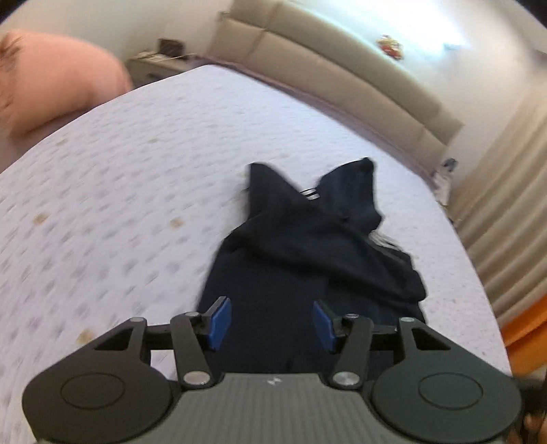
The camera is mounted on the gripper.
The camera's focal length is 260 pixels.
Give a pixel on the bed, and its distance along the optical axis in metres. 137,177, 0.384 m
Of the two, pixel 227,56 and the garment seen at 307,246, which one is farther back? pixel 227,56
